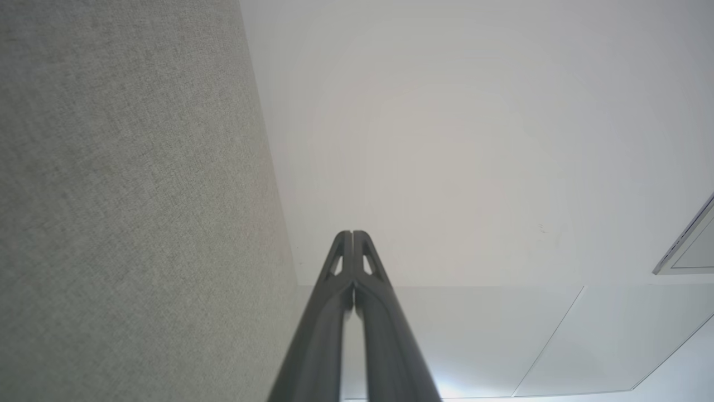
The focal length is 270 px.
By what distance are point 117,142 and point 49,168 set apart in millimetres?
38

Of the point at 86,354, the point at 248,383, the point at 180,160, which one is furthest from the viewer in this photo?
the point at 248,383

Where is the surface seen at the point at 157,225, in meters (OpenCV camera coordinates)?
(-0.128, 0.021, 0.174)

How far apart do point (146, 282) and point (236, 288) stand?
11.3 centimetres

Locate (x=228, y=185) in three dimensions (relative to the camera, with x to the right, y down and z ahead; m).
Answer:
(-0.121, -0.008, 0.263)

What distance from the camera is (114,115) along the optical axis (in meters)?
0.147

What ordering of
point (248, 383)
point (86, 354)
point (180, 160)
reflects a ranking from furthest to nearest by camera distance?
point (248, 383), point (180, 160), point (86, 354)

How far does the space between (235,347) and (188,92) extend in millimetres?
233

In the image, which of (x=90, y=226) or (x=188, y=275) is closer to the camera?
(x=90, y=226)

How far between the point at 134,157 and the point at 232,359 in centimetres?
20.2

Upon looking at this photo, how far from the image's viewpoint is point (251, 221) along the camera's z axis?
0.312m

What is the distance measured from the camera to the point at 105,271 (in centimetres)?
14.0

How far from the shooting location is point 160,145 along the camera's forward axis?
17.9cm

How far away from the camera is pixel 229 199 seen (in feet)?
0.858

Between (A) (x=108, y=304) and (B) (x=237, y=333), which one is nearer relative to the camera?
(A) (x=108, y=304)

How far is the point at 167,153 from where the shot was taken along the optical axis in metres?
0.184

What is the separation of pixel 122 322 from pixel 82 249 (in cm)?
4.9

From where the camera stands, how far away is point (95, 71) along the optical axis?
136mm

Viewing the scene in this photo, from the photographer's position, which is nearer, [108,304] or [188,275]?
[108,304]

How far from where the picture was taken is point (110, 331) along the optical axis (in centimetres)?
14.1

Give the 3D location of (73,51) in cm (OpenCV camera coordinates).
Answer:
(-13.7, -7.0, 12.5)

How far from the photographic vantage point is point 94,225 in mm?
135
